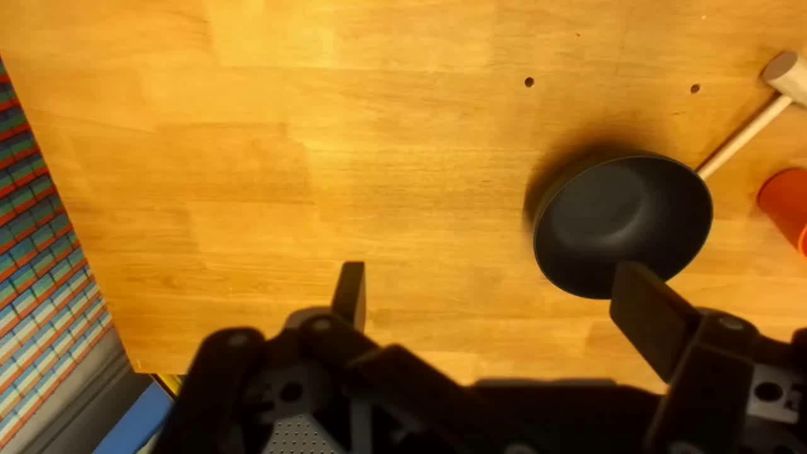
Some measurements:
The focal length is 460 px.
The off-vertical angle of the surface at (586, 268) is 27 degrees.
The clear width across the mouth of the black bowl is 16.3cm.
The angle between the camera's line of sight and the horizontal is 58 degrees.
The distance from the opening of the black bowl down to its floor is 5.9cm.
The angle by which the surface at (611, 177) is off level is 0 degrees.
